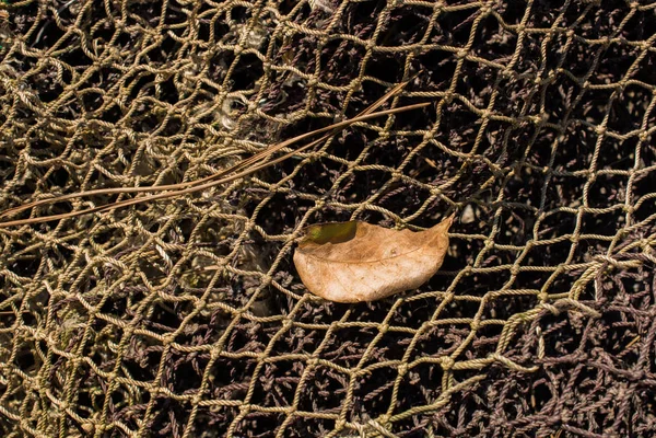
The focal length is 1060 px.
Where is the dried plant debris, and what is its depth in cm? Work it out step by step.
Position in the image: (369, 260)
Opposite edges: (294, 264), (445, 252)
Size in the image = √((445 - 294)² + (264 - 252)²) = 151 px
Actual size ≈ 7.0 cm
Distance from the camera = focal length × actual size / size in the image = 1060 × 7.0 / 151 = 49.1 cm
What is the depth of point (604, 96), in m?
0.531
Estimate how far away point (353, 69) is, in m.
0.498
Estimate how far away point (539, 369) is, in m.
0.477
